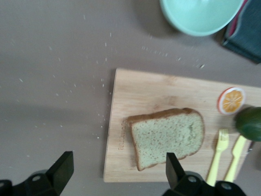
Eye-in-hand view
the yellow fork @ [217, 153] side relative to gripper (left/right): Right.
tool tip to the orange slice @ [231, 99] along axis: 14.5 cm.
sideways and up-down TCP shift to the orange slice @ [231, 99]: Right by 20.6 cm / up by 4.1 cm.
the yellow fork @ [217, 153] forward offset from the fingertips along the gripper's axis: 17.1 cm.
